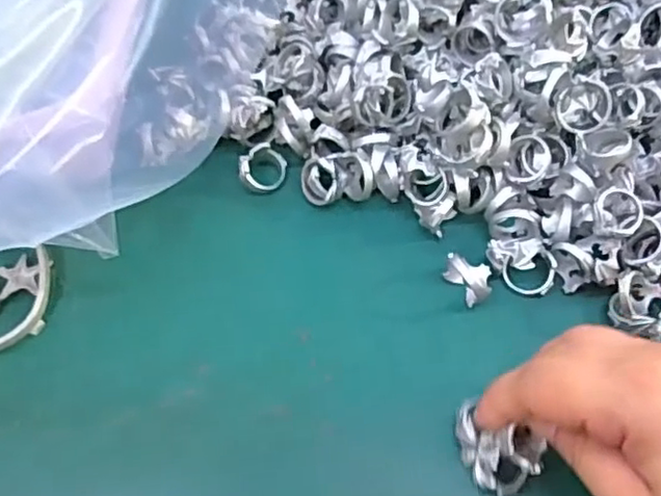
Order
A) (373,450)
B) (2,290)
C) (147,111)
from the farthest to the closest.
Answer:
1. (147,111)
2. (2,290)
3. (373,450)

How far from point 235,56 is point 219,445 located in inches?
8.18

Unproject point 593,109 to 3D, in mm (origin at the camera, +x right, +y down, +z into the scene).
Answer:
(129, -68, 308)

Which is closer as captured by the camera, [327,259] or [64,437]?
[64,437]

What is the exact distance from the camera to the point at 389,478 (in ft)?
0.89

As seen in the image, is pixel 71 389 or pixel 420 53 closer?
pixel 71 389

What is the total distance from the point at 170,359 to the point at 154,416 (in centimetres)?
2.6

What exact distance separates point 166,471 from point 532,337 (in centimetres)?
17.0

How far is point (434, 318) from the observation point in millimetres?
304

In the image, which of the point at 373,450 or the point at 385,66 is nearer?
the point at 373,450

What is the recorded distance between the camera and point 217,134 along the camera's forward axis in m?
0.36

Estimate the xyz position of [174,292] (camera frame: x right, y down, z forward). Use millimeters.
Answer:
(-74, 21, 321)

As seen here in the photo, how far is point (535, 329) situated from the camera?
0.30 meters

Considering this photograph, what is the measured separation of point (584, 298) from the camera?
11.91 inches

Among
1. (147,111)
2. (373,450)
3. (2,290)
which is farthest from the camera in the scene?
(147,111)

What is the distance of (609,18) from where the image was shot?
333mm

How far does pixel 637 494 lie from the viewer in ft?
0.66

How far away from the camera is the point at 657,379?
0.646 feet

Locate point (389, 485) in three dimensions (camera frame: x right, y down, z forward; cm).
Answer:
(2.5, 9.9, 27.0)

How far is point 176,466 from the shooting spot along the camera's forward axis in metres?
0.28

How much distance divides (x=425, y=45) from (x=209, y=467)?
0.23 meters

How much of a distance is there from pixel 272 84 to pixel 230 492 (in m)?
0.21

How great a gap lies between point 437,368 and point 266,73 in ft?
0.61
